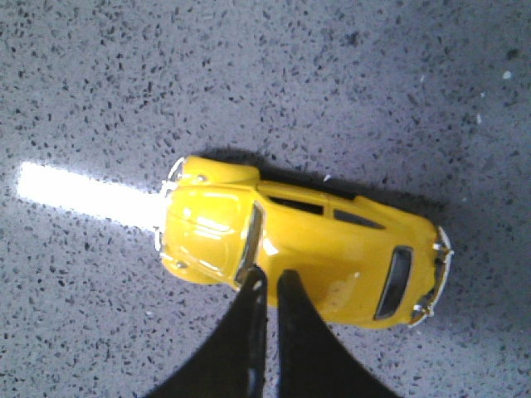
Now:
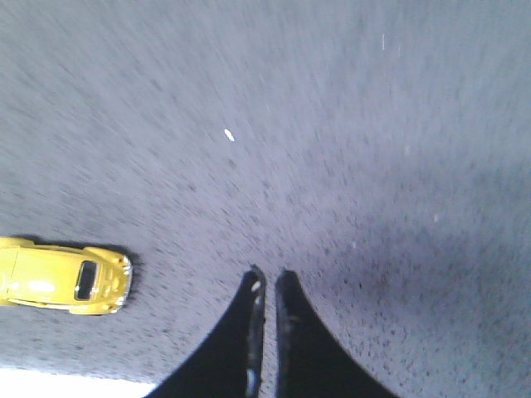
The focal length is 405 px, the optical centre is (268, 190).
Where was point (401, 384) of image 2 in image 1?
out of view
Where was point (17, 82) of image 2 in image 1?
out of view
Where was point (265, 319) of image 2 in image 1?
on the gripper
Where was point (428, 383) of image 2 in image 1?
out of view
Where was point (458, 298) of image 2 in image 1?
out of view
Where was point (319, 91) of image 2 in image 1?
out of view
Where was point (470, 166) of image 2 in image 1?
out of view
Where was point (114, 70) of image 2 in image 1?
out of view
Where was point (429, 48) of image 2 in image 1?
out of view
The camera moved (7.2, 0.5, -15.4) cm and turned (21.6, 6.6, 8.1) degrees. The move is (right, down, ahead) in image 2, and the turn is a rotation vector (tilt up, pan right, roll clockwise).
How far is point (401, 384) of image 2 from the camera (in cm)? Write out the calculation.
In image 1: out of view, so can't triangulate
Depth by eye ≈ 29.6 cm
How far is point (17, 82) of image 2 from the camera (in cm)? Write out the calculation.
In image 1: out of view, so can't triangulate
Depth by eye ≈ 35.0 cm
